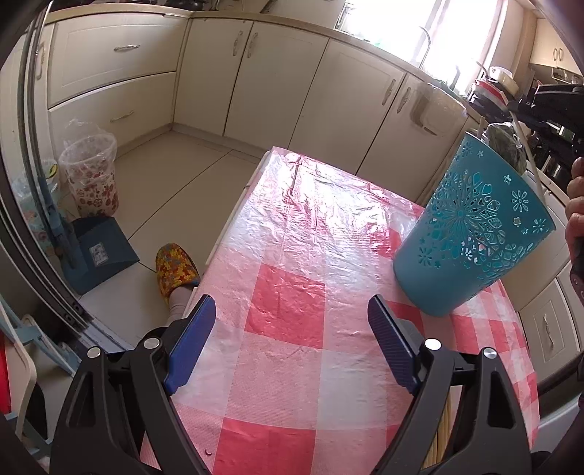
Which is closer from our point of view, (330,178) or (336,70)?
(330,178)

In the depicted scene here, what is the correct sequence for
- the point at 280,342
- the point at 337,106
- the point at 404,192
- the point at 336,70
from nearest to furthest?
1. the point at 280,342
2. the point at 336,70
3. the point at 337,106
4. the point at 404,192

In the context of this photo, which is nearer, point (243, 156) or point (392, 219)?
point (392, 219)

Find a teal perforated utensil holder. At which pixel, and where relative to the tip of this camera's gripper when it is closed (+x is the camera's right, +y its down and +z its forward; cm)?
(475, 234), offset (14.4, -3.7, 0.1)

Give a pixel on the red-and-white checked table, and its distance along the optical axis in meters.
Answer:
(292,256), 0.188 meters

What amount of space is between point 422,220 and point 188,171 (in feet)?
3.304

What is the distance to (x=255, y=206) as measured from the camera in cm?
20.8

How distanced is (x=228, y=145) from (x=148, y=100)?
540mm

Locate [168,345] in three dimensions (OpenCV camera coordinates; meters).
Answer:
(-0.045, 0.040, 0.067)

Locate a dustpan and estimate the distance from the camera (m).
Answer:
(99, 252), 0.512 m

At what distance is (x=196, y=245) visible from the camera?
0.697 meters

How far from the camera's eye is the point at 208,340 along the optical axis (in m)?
0.117

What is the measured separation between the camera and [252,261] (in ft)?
0.552

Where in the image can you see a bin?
(91,172)

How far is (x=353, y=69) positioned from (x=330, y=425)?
43.57 inches

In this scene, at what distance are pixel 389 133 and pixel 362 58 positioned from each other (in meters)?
0.382

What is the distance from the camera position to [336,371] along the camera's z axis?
0.427 ft

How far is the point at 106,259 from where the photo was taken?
51.0cm

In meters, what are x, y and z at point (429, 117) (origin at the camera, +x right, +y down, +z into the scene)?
(0.576, -0.501, 0.707)

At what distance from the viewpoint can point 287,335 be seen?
0.139 m

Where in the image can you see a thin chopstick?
(526, 146)

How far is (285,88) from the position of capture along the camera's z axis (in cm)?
89.0
